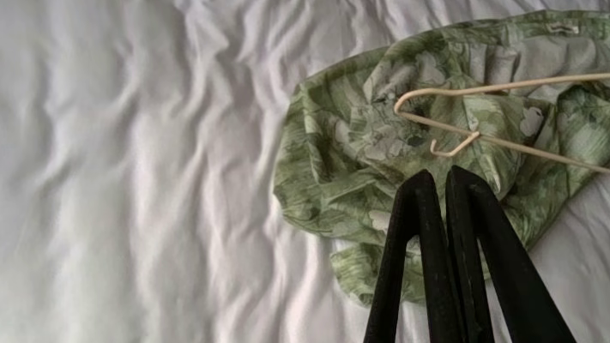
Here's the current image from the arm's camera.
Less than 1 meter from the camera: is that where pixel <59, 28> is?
yes
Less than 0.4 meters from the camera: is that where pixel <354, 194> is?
no
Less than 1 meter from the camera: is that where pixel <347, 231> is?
yes
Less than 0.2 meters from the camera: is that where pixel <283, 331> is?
no
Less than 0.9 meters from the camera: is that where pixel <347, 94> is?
yes
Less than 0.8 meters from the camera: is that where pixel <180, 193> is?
yes
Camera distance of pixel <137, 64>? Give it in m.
0.590
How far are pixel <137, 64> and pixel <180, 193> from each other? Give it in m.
0.140
